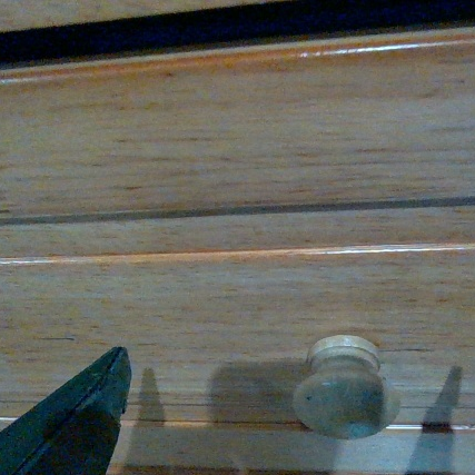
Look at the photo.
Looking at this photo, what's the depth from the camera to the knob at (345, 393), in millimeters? 107
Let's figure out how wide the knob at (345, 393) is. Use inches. 0.9
